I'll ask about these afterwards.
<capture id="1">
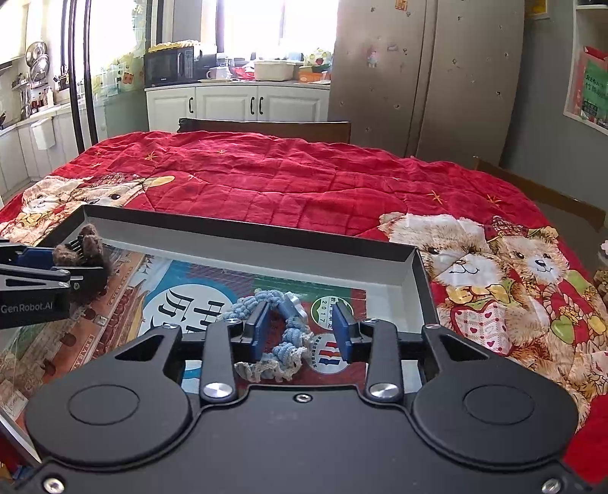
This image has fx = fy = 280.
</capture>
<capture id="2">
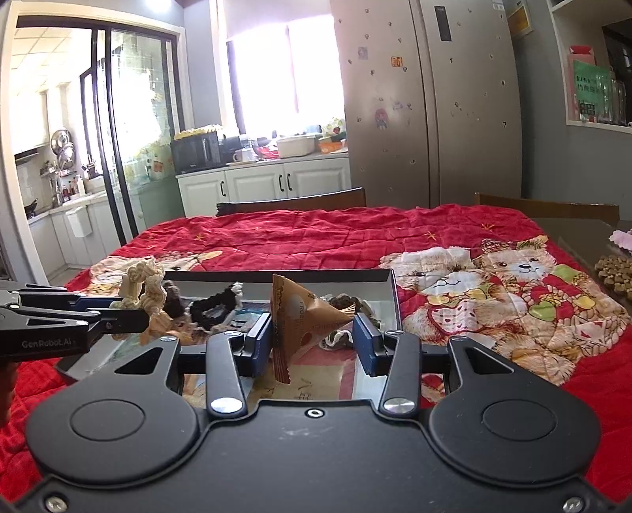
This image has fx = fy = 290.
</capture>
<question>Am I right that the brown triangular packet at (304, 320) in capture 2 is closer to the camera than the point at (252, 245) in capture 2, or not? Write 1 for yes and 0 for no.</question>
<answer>1</answer>
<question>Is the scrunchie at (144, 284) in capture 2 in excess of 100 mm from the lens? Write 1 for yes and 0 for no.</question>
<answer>1</answer>
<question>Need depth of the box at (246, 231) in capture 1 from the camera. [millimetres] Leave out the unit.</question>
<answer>217</answer>
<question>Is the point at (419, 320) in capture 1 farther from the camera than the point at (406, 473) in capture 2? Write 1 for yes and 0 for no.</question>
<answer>1</answer>
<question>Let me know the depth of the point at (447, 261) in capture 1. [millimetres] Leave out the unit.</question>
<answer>251</answer>
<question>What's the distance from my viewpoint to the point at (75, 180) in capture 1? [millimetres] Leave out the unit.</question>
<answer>362</answer>
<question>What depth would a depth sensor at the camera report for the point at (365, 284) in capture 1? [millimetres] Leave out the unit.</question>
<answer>209</answer>
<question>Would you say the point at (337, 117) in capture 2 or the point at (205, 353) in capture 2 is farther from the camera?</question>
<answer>point at (337, 117) in capture 2</answer>
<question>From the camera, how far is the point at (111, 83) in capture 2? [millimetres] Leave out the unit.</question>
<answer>1371</answer>
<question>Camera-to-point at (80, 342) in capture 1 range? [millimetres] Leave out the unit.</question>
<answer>143</answer>
